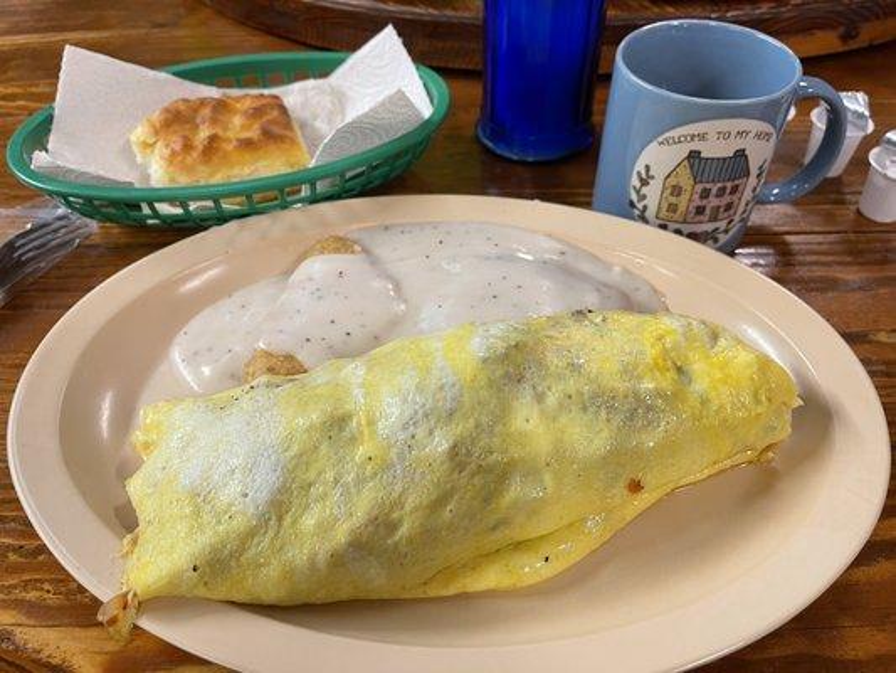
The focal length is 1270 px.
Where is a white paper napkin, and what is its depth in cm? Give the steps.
Location: (315, 106)
Edges: (52, 123), (426, 93)
Size in the image = sqrt((426 - 52)^2 + (123 - 93)^2) = 375 px
Physical size ≈ 19.4 cm
Depth = focal length * physical size / size in the image = 1270 * 19.4 / 375 = 65.7 cm
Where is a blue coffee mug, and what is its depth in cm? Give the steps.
Location: (705, 128)
Edges: (594, 206), (799, 61)
Size in the image = sqrt((799 - 594)^2 + (206 - 61)^2) = 251 px
Physical size ≈ 11.4 cm
Depth = focal length * physical size / size in the image = 1270 * 11.4 / 251 = 57.7 cm
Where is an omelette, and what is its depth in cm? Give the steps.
Location: (441, 458)
Edges: (128, 539), (789, 382)
Size in the image = sqrt((789 - 128)^2 + (539 - 382)^2) = 679 px
Physical size ≈ 24.7 cm
Depth = focal length * physical size / size in the image = 1270 * 24.7 / 679 = 46.2 cm
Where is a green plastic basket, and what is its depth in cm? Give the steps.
Location: (232, 190)
Edges: (17, 177), (444, 116)
Size in the image = sqrt((444 - 17)^2 + (177 - 116)^2) = 431 px
Physical size ≈ 20.4 cm
Depth = focal length * physical size / size in the image = 1270 * 20.4 / 431 = 60.1 cm
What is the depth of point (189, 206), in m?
0.595
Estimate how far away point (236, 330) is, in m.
0.550
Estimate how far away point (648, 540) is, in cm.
48.6
